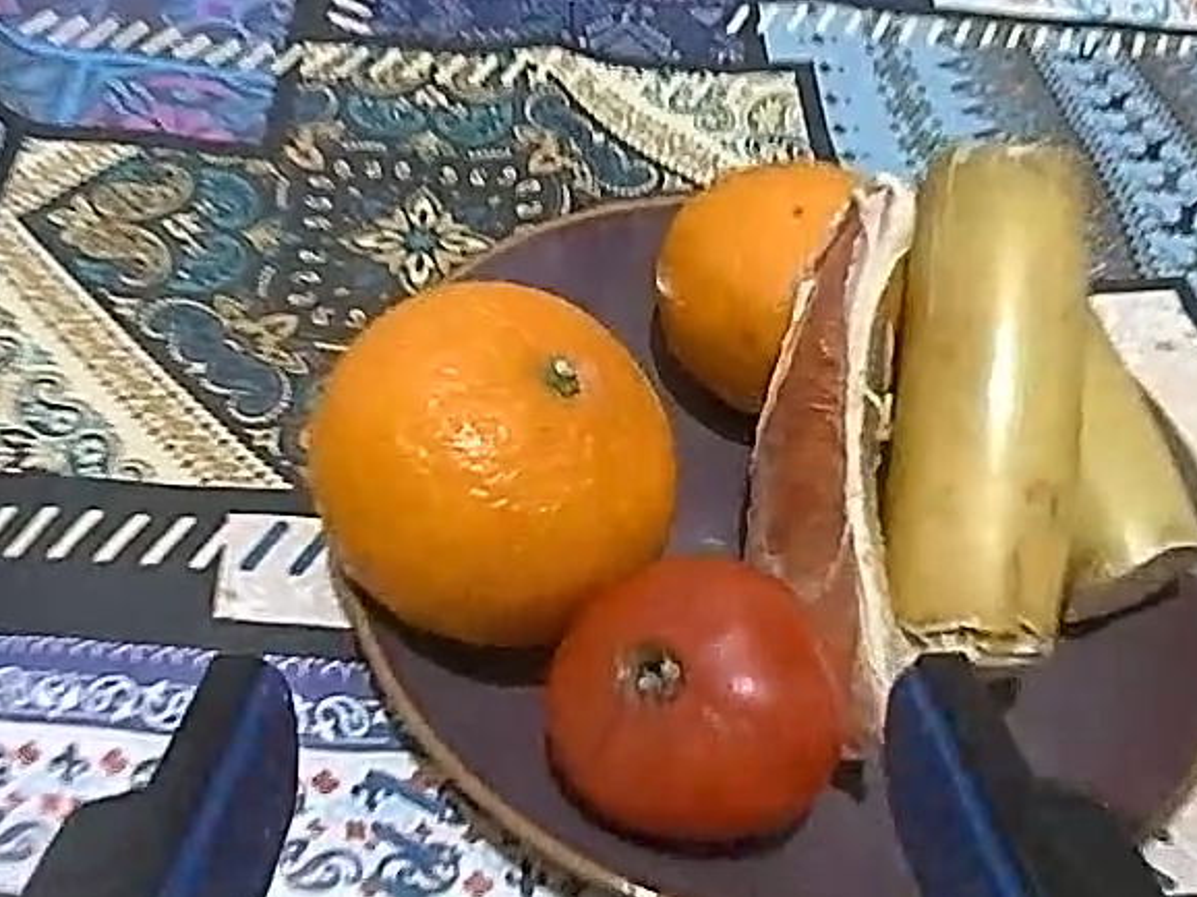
Relative position in the image: is the red tomato at (694, 728) right or left of the dark round plate at (1154, 678)?
[a] left
[b] right
[a]
If the pinkish fruit wedge were slid to the red tomato at (694, 728), which way would it move in the image, down or up?
[a] up
[b] down
[b]
Is the red tomato at (694, 728) under 0.077 metres wide?
[a] Yes
[b] No
[a]
quick one: does the dark round plate at (1154, 678) move right or left to get to the pinkish fruit wedge?
[a] right
[b] left
[b]
Image-space vertical direction of the dark round plate at (1154, 678) relative to the pinkish fruit wedge: up or down?
[a] down
[b] up
[a]
